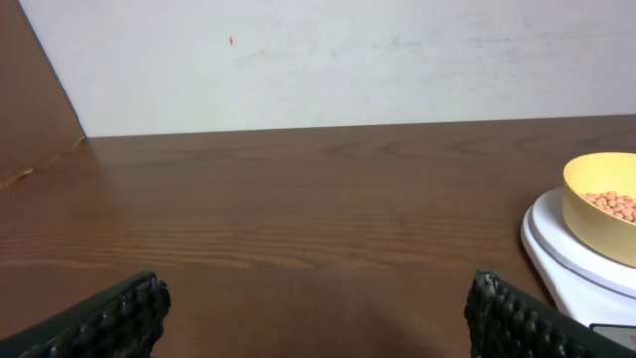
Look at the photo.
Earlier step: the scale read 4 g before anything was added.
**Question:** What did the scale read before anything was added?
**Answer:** The scale read 4 g before anything was added.

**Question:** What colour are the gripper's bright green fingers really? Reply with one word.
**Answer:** Black

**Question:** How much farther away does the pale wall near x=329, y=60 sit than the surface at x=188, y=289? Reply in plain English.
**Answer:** It's 24.3 cm farther away.

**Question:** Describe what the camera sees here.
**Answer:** A dark brown wood-grain surface fills most of the view, with a pale upright surface behind it. At the right, a container holding small light-brown pieces sits on a white device with a round top. Two black, ridged gripper fingers reach in from the lower corners.

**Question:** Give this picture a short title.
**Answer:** Gripper facing a mostly bare tabletop

